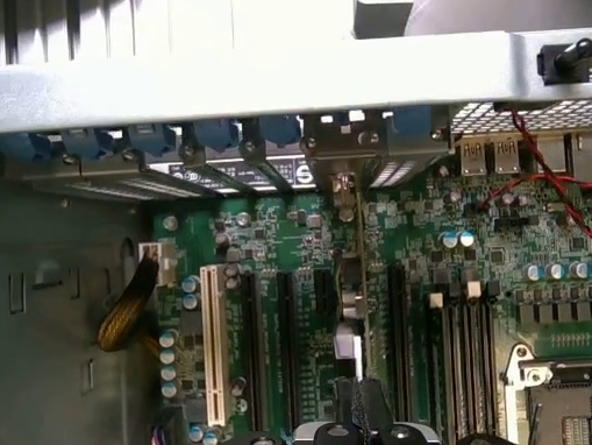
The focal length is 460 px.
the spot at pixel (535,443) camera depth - 0.245 m
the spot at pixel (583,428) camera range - 0.243 m
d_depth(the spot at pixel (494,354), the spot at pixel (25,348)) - 0.078 m
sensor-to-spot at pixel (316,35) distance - 0.280 m
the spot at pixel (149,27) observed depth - 0.289 m
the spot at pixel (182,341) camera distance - 0.264 m
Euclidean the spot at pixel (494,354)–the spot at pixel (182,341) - 0.176 m
